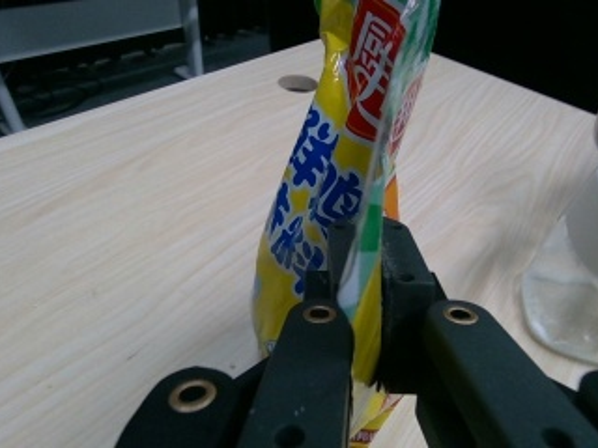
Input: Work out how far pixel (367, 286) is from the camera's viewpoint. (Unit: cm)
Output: 7.8 cm
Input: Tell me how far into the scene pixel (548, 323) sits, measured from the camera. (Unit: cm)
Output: 25.2 cm
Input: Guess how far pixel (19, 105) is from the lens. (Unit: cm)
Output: 167.0 cm
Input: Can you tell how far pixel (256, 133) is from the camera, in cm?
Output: 40.2 cm
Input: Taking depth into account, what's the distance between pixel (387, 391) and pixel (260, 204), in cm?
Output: 25.4 cm
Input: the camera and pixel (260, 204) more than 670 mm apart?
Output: No
